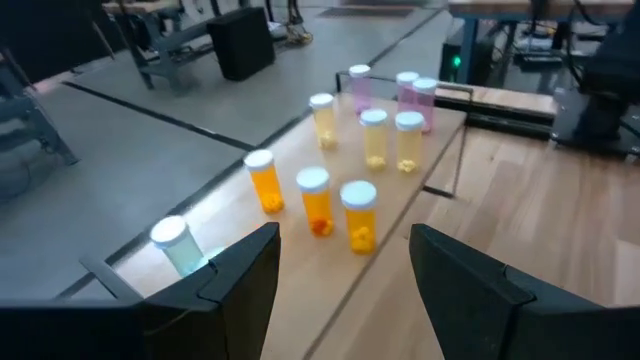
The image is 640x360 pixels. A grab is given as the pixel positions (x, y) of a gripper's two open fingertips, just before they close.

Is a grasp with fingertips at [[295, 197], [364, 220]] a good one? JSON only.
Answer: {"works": false, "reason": "blocked"}

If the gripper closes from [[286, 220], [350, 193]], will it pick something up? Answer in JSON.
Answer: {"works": true}

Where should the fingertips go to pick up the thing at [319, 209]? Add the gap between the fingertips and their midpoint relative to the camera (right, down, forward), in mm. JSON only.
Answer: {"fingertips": [[290, 221], [342, 188]], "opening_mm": 56, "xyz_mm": [-4, 19, 277]}

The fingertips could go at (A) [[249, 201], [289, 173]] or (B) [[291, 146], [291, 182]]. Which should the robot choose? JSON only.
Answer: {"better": "A", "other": "slips"}

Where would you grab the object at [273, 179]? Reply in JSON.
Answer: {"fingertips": [[242, 191], [290, 176]]}

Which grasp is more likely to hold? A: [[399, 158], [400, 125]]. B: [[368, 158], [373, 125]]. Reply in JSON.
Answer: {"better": "B", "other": "slips"}

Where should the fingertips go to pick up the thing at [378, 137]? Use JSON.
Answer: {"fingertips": [[356, 155], [389, 126]]}

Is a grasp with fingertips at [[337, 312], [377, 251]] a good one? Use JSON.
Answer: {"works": false, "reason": "misses"}

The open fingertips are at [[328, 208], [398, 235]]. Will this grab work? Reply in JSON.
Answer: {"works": false, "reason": "blocked"}

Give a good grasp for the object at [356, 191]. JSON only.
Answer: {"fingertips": [[331, 223], [390, 218]]}

